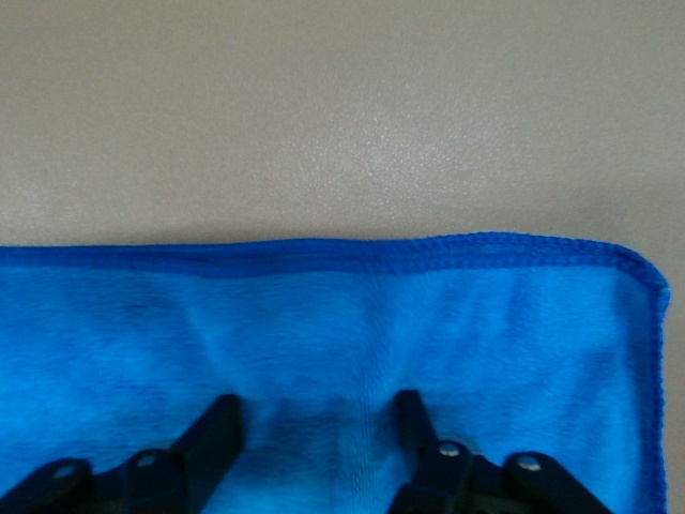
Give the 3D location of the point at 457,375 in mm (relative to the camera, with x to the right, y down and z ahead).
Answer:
(38, 40, 141)

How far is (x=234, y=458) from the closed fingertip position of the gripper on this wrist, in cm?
3.5

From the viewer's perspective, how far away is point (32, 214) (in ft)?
0.453

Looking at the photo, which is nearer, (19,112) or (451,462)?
(451,462)

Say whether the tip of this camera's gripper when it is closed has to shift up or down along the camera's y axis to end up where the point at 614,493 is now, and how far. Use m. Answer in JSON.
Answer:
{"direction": "down", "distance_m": 0.022}

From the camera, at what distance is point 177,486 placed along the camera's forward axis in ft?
0.310

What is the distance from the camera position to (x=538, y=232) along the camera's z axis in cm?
14.5

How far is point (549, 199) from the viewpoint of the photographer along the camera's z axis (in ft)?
0.475

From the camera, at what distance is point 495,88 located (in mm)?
140

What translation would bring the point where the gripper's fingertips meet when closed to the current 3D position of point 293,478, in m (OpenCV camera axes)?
(-0.007, 0.016, -0.022)

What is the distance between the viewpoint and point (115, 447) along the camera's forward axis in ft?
0.460

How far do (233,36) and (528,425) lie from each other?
0.164 m

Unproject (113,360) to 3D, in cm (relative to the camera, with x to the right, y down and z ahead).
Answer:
(-7.8, 3.4, 13.9)

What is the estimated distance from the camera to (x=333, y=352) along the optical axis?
0.139m

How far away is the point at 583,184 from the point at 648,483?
10.7cm

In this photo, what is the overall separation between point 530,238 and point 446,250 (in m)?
0.030

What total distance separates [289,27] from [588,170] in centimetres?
11.4

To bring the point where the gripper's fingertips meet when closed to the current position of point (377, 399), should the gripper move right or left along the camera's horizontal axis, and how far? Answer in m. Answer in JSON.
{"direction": "right", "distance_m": 0.022}

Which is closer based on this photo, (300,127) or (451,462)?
(451,462)

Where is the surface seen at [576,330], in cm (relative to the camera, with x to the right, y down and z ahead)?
(8.0, 2.5, 14.3)

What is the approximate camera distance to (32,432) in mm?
136

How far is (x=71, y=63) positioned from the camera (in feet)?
0.438

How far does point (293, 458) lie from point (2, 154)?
0.141m

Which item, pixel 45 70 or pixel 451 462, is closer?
pixel 451 462

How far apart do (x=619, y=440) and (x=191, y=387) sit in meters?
0.149
